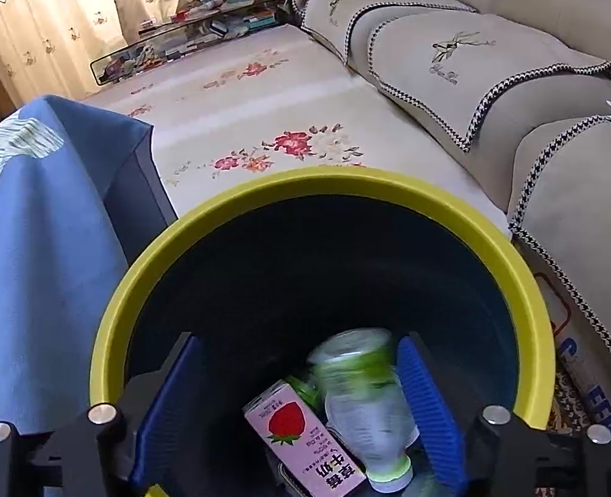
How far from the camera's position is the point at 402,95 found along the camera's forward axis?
0.993 m

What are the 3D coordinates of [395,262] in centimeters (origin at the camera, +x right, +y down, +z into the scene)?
(6.1, 1.0, 25.0)

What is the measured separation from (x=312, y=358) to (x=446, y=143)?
79.7 cm

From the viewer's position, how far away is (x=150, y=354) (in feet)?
0.672

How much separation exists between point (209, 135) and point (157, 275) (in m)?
1.132

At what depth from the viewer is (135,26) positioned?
6.935ft

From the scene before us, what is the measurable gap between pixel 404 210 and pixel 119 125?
0.338 m

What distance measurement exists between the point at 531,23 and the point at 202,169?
1228mm

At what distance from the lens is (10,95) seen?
1.978 metres

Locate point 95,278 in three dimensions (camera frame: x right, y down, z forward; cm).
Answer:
(-14.9, 2.1, 23.8)

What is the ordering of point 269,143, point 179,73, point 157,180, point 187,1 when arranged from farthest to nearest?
point 187,1 > point 179,73 > point 269,143 > point 157,180

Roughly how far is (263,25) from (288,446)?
2.302 meters

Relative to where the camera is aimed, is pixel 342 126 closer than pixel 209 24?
Yes

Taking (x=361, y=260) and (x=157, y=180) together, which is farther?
(x=157, y=180)

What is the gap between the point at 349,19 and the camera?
3.978 feet

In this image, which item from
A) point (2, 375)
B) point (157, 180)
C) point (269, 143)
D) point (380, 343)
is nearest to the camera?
point (2, 375)

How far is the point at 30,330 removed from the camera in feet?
0.486

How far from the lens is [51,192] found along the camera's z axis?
253 millimetres

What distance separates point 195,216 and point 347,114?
1.054m

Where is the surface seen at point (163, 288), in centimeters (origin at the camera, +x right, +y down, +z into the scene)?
(-8.7, 2.4, 22.1)

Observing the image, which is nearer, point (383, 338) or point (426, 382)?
point (426, 382)

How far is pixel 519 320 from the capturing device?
15.8 centimetres

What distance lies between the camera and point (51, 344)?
0.522 feet
